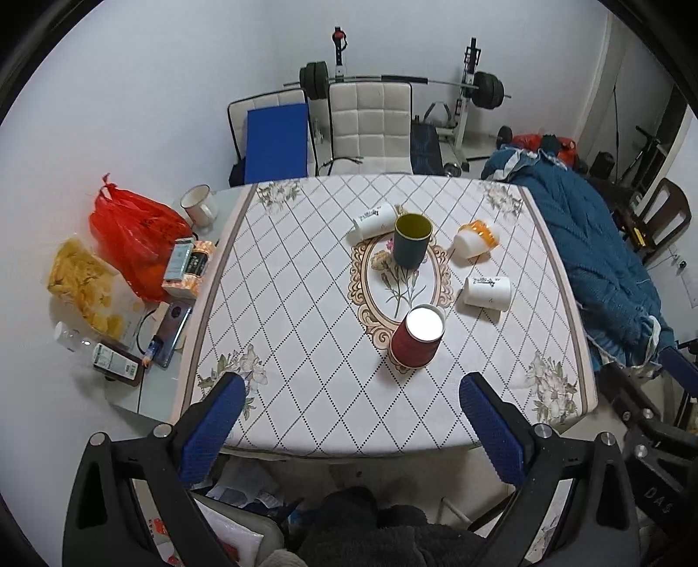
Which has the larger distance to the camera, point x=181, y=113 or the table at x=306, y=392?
point x=181, y=113
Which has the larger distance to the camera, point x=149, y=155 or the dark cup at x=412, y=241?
point x=149, y=155
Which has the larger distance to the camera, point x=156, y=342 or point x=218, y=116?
point x=218, y=116
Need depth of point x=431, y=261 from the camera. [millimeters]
approximately 574 mm
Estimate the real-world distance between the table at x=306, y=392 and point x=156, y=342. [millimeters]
approximately 372 mm
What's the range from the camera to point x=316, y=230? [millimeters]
approximately 633 mm
